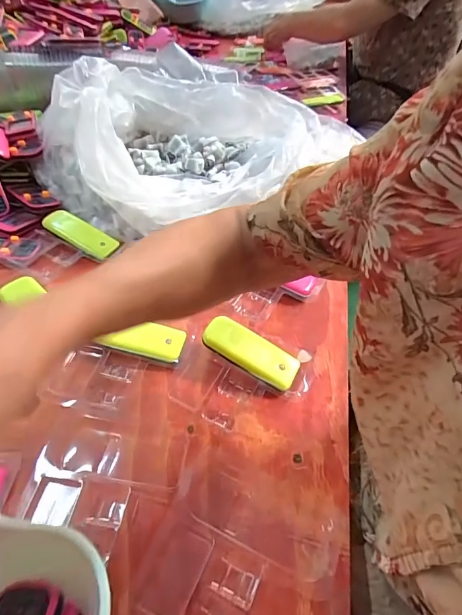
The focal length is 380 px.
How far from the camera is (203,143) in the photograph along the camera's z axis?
658 millimetres

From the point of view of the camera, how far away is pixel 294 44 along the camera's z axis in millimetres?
1192

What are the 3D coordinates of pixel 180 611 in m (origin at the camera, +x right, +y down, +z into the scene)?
(-0.035, 0.208, 0.254)

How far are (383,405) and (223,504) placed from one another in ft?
0.502

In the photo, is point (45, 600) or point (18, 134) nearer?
point (45, 600)

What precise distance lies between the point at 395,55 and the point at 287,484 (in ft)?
4.195

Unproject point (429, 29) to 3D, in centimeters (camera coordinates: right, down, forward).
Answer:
(54.0, -75.5, 103.8)

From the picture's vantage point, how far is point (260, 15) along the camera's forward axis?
4.781 ft

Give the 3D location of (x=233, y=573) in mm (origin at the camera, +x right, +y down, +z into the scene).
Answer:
(2, 196, 275)

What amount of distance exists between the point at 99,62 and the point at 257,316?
0.508 meters

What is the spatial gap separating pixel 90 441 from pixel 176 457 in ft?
0.255

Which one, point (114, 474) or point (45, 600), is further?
point (114, 474)

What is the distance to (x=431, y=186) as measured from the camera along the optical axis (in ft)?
0.618

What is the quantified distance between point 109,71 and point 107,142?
0.203 meters

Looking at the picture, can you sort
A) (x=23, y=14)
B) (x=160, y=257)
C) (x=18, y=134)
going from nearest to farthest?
1. (x=160, y=257)
2. (x=18, y=134)
3. (x=23, y=14)

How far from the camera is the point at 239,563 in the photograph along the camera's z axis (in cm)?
27.9

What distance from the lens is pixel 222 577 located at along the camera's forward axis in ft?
0.893

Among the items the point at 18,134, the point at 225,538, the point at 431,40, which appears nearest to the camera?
the point at 225,538

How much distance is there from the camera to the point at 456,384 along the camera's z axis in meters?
0.225

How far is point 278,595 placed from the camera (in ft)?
0.880

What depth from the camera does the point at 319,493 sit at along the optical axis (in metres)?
0.323

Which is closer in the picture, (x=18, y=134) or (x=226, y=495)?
(x=226, y=495)

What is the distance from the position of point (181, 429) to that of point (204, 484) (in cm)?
5.6
